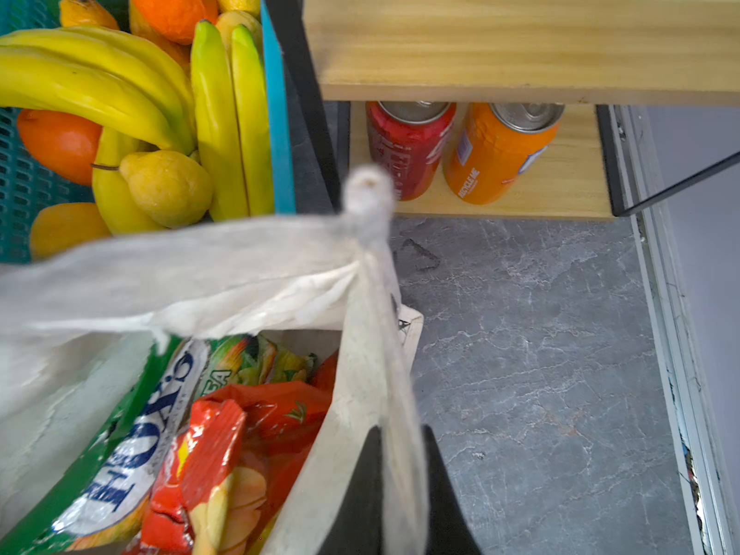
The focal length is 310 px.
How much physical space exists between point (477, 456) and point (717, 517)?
0.237 metres

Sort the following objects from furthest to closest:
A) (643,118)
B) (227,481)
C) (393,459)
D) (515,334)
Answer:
(643,118) > (515,334) > (227,481) > (393,459)

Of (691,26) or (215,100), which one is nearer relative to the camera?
(691,26)

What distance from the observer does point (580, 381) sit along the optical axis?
0.285 metres

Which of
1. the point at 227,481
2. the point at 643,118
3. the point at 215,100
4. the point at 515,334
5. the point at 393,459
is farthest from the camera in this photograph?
the point at 643,118

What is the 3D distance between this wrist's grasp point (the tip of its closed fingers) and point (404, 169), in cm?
19.3

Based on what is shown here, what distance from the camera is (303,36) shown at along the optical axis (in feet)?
0.401

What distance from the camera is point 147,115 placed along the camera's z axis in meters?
0.238

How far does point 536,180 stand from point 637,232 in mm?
128

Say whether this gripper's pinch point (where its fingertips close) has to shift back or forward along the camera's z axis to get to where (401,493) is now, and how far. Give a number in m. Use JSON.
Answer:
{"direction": "back", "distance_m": 0.023}

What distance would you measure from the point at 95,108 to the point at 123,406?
185 millimetres

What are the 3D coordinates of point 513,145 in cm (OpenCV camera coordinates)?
(9.8, -8.4, 20.2)

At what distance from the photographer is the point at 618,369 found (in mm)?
286

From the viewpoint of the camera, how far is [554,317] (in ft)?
0.970

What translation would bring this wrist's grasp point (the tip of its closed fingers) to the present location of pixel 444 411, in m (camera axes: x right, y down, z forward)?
(0.063, 0.068, 0.191)

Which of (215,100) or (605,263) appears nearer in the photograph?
(215,100)

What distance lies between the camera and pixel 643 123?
0.376 metres

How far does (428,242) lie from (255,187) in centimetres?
17.0

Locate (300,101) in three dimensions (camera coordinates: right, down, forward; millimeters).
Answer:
(-34, -82, 156)

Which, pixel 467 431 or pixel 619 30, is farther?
pixel 467 431

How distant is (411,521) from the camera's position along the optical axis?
0.067 m

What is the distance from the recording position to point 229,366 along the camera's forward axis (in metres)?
0.196

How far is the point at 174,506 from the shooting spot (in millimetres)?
144

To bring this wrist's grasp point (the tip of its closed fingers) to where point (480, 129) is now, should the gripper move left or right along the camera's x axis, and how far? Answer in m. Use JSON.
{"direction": "right", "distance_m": 0.070}

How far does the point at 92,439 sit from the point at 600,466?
0.375 m

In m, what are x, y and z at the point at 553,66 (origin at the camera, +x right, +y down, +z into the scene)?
(0.091, -0.098, 0.144)

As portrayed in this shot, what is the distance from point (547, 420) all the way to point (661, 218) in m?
0.267
